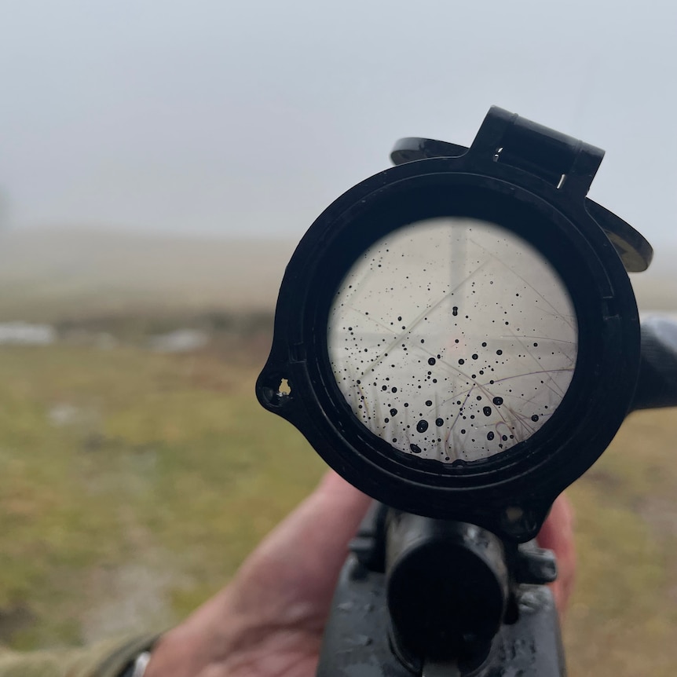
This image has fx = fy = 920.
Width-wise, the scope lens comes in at 3.5 cm.
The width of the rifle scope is 5.1 cm.
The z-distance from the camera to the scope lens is 12.8 cm.
